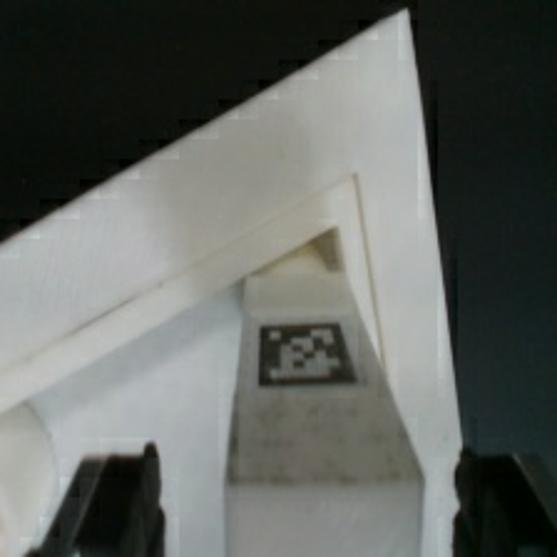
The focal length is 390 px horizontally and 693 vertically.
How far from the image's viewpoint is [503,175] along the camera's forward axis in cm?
14.5

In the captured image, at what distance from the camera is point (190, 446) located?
0.153m

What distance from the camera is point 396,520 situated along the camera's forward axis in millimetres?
67

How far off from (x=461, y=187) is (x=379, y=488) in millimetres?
101

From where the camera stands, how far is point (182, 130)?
138 millimetres

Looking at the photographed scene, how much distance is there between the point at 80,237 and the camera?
0.114 meters

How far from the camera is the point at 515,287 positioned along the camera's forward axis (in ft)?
0.498

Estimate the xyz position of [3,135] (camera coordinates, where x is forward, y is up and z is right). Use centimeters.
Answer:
(13.7, 2.7, -9.7)

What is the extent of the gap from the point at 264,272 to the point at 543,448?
4.94 inches

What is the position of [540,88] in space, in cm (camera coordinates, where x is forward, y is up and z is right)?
(14.0, 3.7, 9.2)

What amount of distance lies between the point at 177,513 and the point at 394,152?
0.371 ft

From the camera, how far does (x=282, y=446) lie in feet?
0.235

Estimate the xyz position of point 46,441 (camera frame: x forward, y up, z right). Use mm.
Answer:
(148, -35, -89)

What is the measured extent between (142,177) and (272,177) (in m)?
0.037

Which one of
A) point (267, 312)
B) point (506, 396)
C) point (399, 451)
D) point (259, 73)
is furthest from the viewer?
point (506, 396)

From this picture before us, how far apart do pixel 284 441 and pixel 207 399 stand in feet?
0.275

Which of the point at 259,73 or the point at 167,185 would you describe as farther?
the point at 259,73

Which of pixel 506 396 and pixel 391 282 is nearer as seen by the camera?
pixel 391 282

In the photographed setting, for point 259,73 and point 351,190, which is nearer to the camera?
point 351,190

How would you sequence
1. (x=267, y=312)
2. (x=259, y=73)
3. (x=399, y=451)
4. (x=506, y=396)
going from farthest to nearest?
(x=506, y=396)
(x=259, y=73)
(x=267, y=312)
(x=399, y=451)

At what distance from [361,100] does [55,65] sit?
0.337 feet

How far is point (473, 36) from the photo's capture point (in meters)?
0.137

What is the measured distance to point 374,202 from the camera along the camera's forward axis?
116mm
